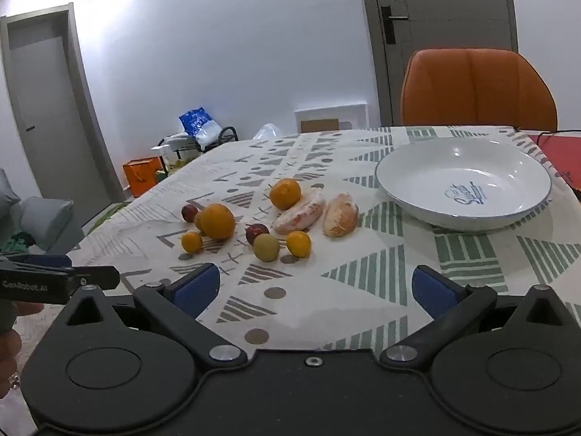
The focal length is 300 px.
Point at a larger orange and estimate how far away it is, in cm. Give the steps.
Pixel: (217, 220)
Endpoints: (217, 203), (217, 239)
Apparent size = 239 - 203 = 36 px
Physical size ≈ 4.1 cm
Distance from the camera = focal length × physical size / apparent size = 300 × 4.1 / 36 = 34.2 cm
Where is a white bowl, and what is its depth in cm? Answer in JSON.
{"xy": [472, 185], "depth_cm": 33.4}
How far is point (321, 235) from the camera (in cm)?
31.3
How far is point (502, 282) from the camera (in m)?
0.203
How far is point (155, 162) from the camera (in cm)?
225.6
